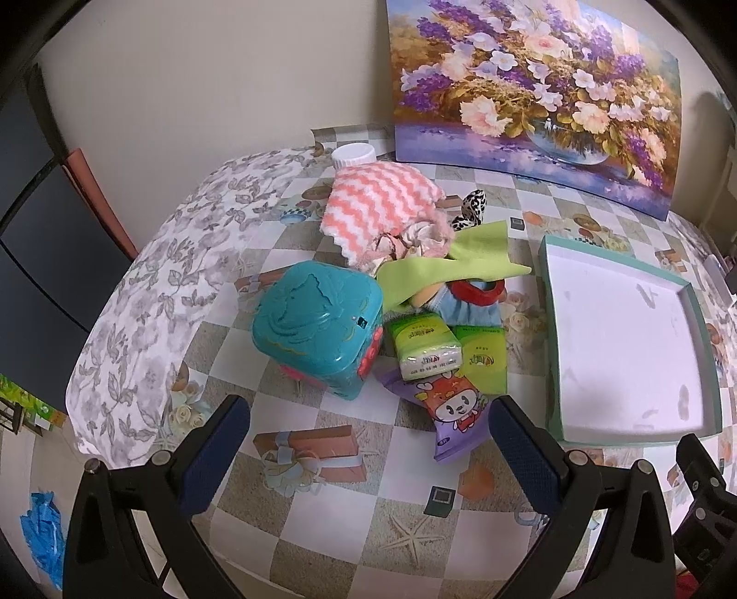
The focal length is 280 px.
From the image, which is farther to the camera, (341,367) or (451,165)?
(451,165)

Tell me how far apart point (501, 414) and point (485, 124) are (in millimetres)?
462

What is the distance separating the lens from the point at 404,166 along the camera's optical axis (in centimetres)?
26.1

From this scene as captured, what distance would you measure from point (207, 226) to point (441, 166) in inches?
16.84

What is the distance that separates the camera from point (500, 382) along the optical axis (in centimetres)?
20.3

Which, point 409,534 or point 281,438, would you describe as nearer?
point 409,534

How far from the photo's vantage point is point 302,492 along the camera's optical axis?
196 mm

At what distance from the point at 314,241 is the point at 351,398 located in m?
0.22

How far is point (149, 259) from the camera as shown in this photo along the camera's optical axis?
41.7 cm

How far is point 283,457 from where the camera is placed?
0.21 m

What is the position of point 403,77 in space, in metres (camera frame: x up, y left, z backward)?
(0.393, -0.060, -0.339)

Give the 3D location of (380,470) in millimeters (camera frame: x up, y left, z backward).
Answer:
(-122, -10, -200)

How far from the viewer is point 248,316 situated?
11.88 inches

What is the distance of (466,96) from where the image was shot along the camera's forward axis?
33.3 cm

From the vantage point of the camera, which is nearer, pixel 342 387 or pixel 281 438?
pixel 342 387

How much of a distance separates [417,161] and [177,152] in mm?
738

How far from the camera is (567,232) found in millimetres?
310
